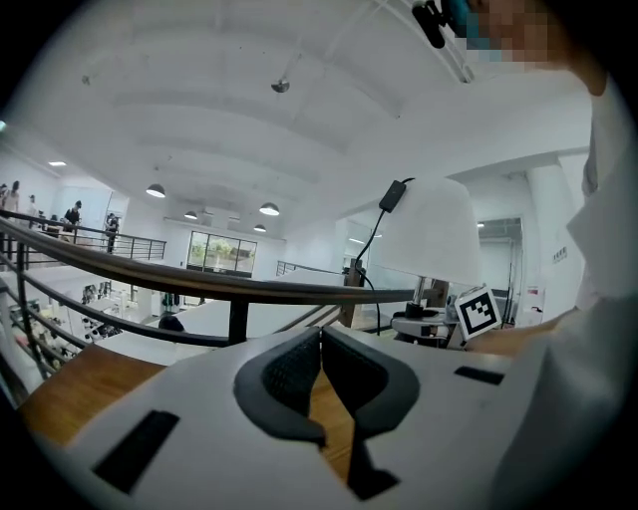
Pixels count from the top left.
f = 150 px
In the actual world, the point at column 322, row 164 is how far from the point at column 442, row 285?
The distance separating the point at column 322, row 164 and the point at column 442, row 285 is roughly 11.8 ft.
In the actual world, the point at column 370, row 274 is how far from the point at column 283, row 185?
The distance separating the point at column 370, row 274 and the point at column 283, row 185 is roughly 12.6 ft.
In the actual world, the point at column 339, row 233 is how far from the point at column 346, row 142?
The distance separating the point at column 339, row 233 and the point at column 346, row 142 is roughly 6.6 ft.
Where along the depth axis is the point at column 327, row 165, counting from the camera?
The estimated depth of the point at column 327, row 165 from the camera is 11.4 ft.
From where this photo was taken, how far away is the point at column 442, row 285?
From the viewpoint of this photo, the point at column 442, row 285 is 3.9 ft away.
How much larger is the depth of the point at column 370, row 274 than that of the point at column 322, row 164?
With the point at column 322, row 164 set to zero depth, the point at column 370, row 274 sits at 2.6 ft.
